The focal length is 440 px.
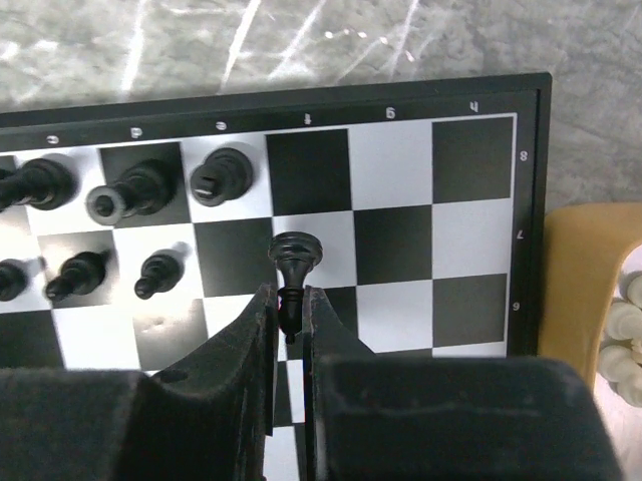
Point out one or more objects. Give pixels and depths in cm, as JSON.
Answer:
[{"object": "tan tray", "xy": [582, 251], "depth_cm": 16.5}]

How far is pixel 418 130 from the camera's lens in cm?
16.6

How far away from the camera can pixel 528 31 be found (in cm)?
17.4

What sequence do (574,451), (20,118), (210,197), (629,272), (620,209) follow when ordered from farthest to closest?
(629,272) > (620,209) > (20,118) > (210,197) > (574,451)

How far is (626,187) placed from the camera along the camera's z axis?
0.631ft

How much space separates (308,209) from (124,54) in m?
0.10

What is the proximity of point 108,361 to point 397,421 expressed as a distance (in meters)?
0.18

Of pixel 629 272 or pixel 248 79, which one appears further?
pixel 629 272

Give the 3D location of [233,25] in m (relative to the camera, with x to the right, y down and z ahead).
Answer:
(-0.034, -0.084, 0.168)

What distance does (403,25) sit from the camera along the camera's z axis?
171 millimetres

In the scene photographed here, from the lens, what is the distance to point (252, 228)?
0.564ft

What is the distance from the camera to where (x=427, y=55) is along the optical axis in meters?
0.17

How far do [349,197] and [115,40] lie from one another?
4.35 inches

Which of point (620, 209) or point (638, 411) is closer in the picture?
point (620, 209)

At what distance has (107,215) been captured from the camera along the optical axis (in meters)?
0.13

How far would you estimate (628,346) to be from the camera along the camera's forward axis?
8.14 inches

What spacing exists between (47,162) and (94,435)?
15.7 centimetres

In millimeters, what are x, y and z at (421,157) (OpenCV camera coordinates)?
(39, -32, 168)
